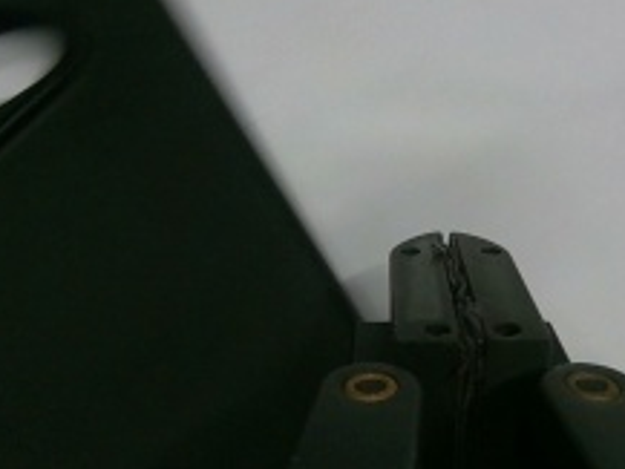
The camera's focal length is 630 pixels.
The range from the camera to the point at <79, 33> is 15 centimetres.
Comparing the point at <609, 90> and the point at <10, 355>, the more distant object is the point at <609, 90>.
The scene depth at the point at <609, 182> is 13 centimetres.
